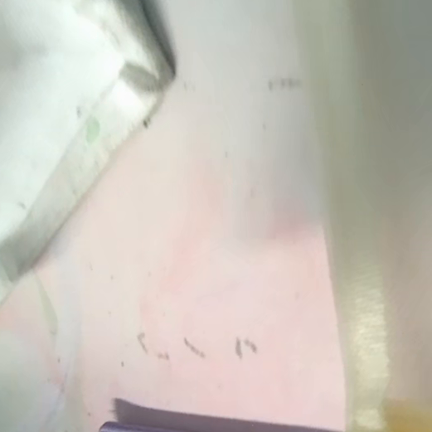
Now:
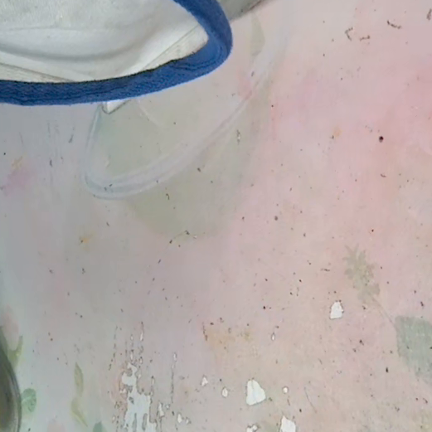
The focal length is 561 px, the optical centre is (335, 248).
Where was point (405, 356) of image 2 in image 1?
out of view
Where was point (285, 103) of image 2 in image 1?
[101, 418]
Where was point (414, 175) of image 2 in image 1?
out of view
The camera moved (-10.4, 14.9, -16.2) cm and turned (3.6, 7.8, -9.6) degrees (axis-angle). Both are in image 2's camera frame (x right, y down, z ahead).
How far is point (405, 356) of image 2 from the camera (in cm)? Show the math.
Match in image 1: out of view, so can't triangulate
Depth by eye ≈ 33.8 cm
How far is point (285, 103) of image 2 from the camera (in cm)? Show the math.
Match in image 1: (101, 418)
Lens distortion: small, but non-square pixels can throw off triangulation
Depth by eye ≈ 37.1 cm
